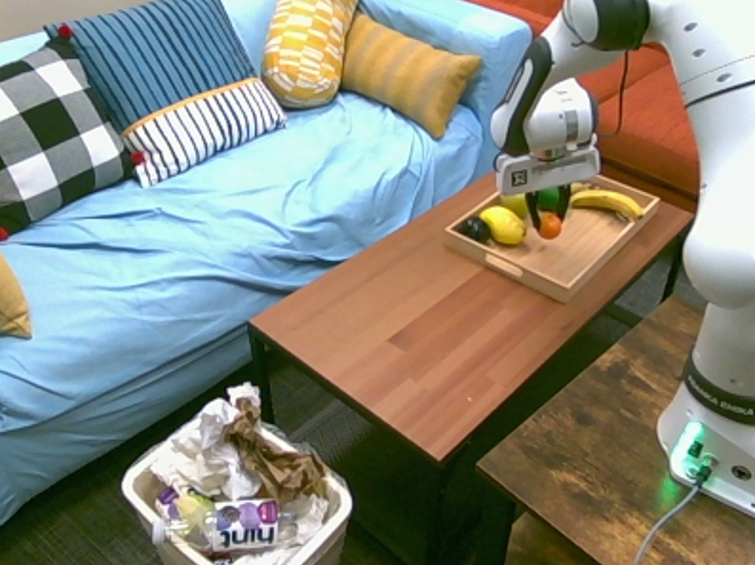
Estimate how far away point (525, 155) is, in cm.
125.5
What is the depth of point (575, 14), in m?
1.046
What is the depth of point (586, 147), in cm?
139.4
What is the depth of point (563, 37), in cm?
108.1
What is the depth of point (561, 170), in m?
1.425
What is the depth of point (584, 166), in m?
1.431
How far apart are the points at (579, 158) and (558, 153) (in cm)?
7.0
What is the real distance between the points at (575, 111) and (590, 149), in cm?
17.9
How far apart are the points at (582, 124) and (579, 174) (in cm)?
20.2
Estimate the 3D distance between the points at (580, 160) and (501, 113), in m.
0.253
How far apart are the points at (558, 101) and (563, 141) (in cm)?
6.7
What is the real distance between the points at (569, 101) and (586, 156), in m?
0.200
